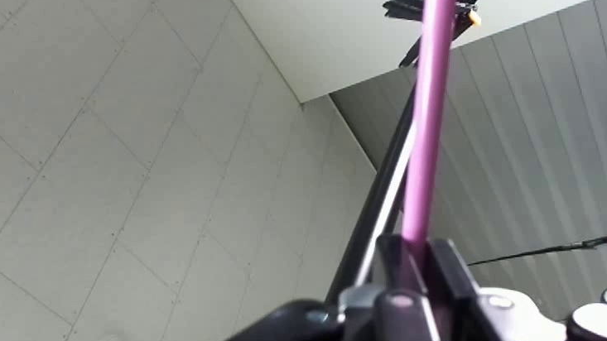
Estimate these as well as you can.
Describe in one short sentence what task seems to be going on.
The gripper seems to be holding or handling a long pink rod, though the wider goal isn't clear.

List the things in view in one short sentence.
In view are a pink rod, a black pole, dark gripper parts, a black cable, some white rounded objects at the lower right, and grey panelled and ribbed surfaces.

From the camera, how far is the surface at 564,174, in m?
3.72

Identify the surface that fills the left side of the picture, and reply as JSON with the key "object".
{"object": "grey panelled wall or ceiling with visible seams"}

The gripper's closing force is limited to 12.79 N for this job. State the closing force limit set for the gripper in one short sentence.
The gripper's closing force is limited to 12.79 N.

